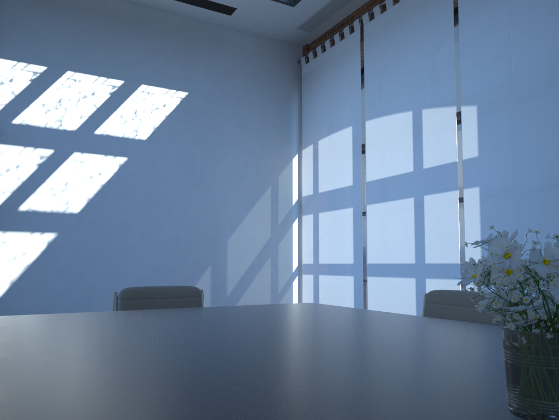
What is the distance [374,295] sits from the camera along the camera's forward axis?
196 inches

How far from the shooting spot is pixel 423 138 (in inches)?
176

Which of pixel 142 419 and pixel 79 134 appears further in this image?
pixel 79 134

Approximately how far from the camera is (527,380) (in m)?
0.76

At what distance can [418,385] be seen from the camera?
38.3 inches

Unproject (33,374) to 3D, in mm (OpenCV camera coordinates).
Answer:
(-545, 321, 1071)

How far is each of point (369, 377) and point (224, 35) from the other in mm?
5710

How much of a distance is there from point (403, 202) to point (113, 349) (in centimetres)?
374

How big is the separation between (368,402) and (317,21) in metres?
5.74

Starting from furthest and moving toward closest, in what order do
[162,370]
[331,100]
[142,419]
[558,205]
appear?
[331,100], [558,205], [162,370], [142,419]

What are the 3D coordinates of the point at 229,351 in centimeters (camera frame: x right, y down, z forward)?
(-14, 34, 136)

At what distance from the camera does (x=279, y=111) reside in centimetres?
633

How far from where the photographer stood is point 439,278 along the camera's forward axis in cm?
426

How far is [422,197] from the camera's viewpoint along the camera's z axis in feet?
14.6

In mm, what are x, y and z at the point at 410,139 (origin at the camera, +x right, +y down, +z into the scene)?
(1254, -854, 4620)

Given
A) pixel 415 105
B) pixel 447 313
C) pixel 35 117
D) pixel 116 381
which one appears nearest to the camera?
pixel 116 381

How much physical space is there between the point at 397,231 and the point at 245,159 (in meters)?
2.23

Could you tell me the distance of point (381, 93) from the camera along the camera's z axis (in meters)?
5.01

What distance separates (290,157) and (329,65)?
125 centimetres

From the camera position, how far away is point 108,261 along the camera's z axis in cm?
515

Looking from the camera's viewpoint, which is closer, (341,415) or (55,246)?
(341,415)

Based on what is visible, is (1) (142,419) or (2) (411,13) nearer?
(1) (142,419)

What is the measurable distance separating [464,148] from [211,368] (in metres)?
3.55
